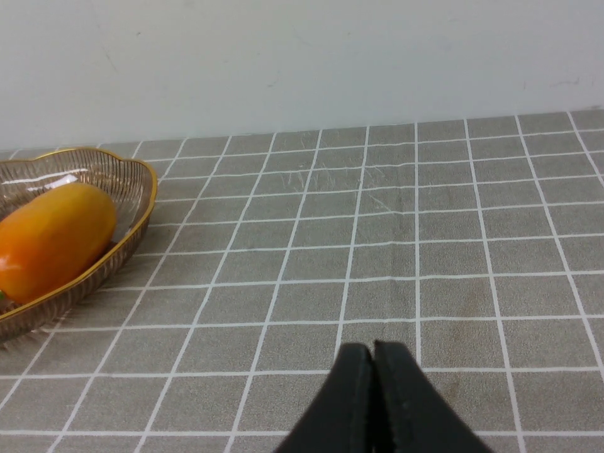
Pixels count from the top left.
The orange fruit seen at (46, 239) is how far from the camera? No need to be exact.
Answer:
388 mm
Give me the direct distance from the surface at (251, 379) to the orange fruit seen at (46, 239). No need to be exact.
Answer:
170 mm
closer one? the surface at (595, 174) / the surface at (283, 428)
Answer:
the surface at (283, 428)
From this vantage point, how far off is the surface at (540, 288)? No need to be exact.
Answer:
341 mm
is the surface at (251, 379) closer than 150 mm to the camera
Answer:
no
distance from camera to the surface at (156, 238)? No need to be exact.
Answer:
465 mm
